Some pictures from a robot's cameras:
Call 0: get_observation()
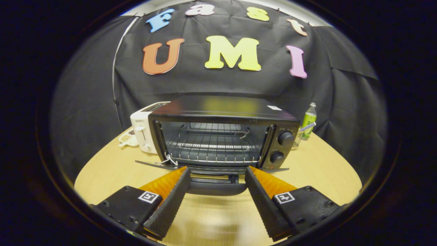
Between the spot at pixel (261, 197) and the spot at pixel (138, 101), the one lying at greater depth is the spot at pixel (138, 101).
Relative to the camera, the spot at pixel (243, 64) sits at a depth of 58.6 cm.
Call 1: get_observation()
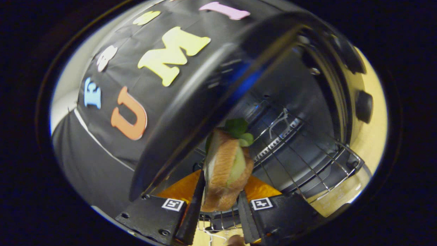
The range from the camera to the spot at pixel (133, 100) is 53.3 cm.
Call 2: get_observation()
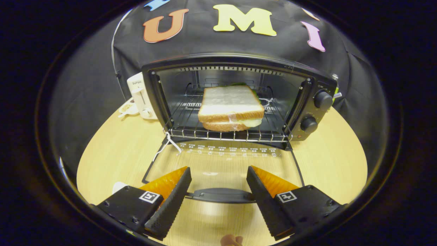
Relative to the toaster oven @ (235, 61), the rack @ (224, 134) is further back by 6.5 cm.
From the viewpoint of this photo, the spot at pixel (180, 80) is 23.4 cm away.
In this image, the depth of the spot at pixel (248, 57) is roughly 11.2 cm.
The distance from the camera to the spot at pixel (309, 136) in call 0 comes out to 42.0 cm.
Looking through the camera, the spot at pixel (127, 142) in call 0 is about 35.0 cm away.
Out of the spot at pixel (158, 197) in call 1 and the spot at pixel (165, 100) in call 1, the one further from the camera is the spot at pixel (165, 100) in call 1.
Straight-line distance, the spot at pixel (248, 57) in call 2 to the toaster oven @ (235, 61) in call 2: 1.6 cm.
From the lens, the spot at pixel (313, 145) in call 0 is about 38.0 cm away.
